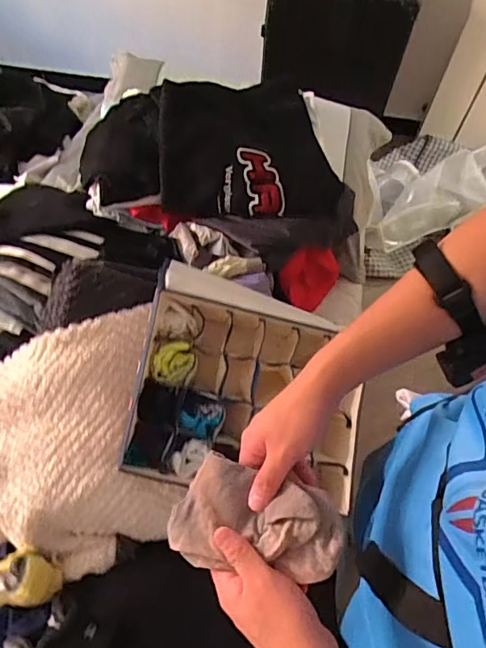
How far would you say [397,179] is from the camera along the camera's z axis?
5.632ft

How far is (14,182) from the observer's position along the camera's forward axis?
1141 mm

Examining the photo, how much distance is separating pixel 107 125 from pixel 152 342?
52.8 centimetres

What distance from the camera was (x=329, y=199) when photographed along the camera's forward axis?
0.97m

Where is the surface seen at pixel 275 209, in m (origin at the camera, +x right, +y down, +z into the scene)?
(0.063, -0.220, 0.938)

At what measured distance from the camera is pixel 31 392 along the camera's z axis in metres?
0.72

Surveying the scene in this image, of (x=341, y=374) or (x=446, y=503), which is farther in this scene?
(x=341, y=374)

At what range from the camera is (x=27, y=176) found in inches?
44.53

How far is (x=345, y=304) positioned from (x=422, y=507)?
2.296 ft

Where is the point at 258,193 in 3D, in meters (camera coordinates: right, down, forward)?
(0.030, -0.248, 0.924)

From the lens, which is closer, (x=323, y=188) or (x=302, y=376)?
(x=302, y=376)

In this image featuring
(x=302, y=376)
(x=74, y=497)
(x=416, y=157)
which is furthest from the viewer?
(x=416, y=157)

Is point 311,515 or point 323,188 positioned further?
point 323,188

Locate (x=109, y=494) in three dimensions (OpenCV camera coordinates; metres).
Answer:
(-0.189, 0.241, 0.704)

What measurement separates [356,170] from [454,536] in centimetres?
94.1

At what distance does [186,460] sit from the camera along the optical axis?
0.66 meters

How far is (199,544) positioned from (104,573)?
0.37 metres

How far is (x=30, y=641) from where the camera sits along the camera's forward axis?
68.4cm

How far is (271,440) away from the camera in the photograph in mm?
440

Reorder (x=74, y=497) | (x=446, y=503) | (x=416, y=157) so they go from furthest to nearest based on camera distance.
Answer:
1. (x=416, y=157)
2. (x=74, y=497)
3. (x=446, y=503)

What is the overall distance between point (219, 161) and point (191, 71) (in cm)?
148.8

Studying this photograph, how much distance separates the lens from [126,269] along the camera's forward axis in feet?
2.86

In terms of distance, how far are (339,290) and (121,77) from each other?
0.70 metres
